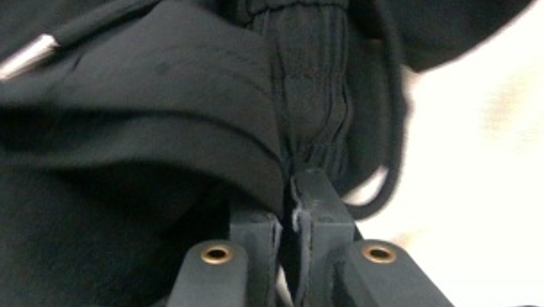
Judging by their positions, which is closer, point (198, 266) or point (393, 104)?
point (198, 266)

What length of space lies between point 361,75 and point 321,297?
0.086 m

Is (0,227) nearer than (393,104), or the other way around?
(0,227)

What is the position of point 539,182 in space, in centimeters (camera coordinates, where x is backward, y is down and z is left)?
(-14.2, 1.0, -9.3)

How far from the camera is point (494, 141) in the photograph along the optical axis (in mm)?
153

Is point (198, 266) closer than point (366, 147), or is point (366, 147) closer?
point (198, 266)

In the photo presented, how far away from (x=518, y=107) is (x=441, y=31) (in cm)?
4.4

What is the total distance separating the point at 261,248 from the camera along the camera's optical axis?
0.083 meters

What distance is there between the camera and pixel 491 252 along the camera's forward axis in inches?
5.17

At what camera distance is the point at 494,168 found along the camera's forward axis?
0.148 meters

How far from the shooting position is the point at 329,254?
0.080 meters

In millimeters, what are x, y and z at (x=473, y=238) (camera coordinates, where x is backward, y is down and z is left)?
(-134, 29, -68)

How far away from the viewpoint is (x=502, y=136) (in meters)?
0.154

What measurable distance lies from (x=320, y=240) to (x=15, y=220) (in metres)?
0.066

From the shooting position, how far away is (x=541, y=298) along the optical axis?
0.374 ft

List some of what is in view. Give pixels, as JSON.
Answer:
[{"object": "black garment", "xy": [88, 131]}]

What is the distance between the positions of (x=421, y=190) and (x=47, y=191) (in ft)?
0.380

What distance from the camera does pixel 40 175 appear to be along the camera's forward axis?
8.3cm
